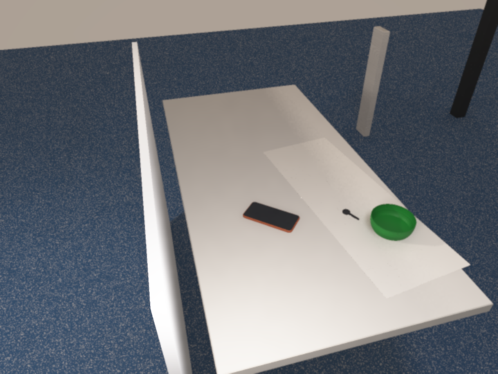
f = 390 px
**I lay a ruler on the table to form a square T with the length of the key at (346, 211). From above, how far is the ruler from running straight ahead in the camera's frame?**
40 deg

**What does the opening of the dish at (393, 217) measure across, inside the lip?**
0.111 m

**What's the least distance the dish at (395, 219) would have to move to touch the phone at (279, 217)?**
0.188 m

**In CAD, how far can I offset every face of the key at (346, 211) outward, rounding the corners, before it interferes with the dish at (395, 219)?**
0.030 m

